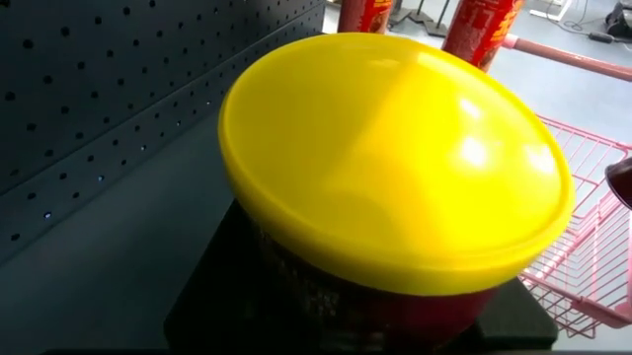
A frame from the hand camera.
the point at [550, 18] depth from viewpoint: 353 centimeters
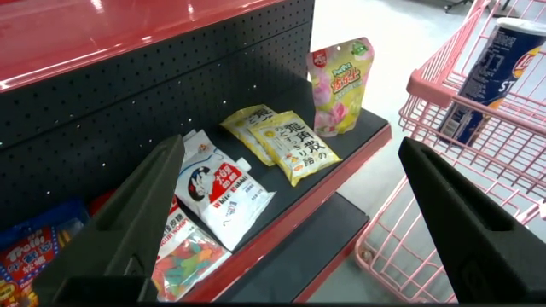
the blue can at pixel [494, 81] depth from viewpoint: 43 centimeters
